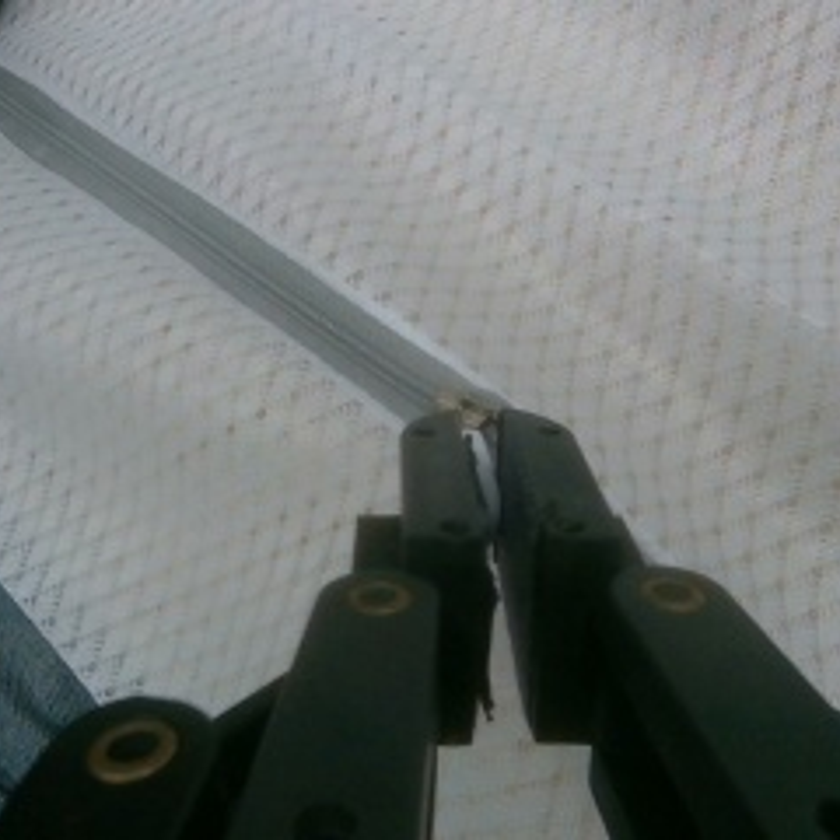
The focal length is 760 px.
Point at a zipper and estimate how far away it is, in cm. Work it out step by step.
Pixel: (197, 229)
Edge pixels: (193, 266), (229, 215)
Size in pixels = sqrt((229 - 193)**2 + (266 - 215)**2) = 62 px
Actual size ~ 1.5 cm
Distance from the camera = focal length * actual size / size in pixels = 760 * 1.5 / 62 = 18.4 cm
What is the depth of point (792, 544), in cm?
14.2
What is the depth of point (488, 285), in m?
0.166
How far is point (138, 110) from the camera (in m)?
0.200
